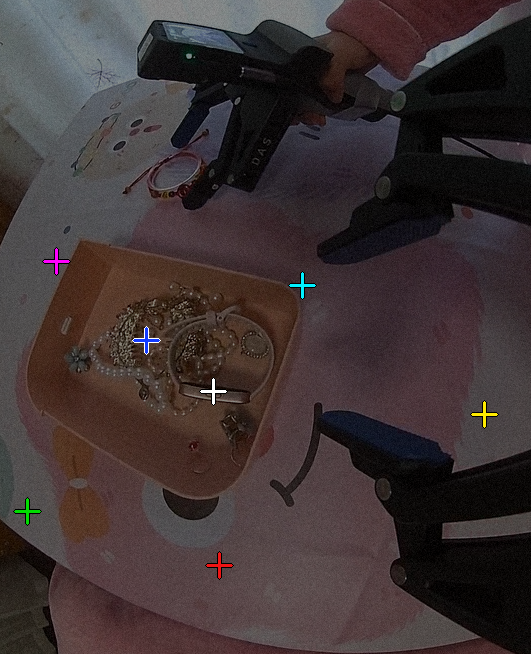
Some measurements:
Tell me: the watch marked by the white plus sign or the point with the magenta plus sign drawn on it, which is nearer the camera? watch marked by the white plus sign
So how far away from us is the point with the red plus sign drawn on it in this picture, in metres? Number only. 0.169
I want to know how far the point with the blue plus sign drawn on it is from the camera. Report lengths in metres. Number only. 0.223
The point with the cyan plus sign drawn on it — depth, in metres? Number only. 0.220
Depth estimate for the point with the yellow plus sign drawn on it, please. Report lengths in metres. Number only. 0.174
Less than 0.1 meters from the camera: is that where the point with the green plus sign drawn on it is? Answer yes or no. no
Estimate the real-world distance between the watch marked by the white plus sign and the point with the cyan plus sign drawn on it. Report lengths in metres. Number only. 0.097
